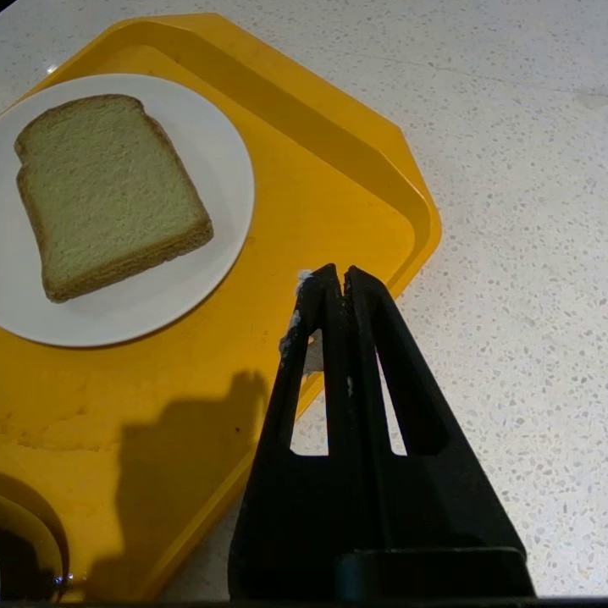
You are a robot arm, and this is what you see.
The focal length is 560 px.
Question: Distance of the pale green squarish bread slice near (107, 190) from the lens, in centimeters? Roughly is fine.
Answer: 36cm

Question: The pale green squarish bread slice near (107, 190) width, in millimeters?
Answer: 103mm

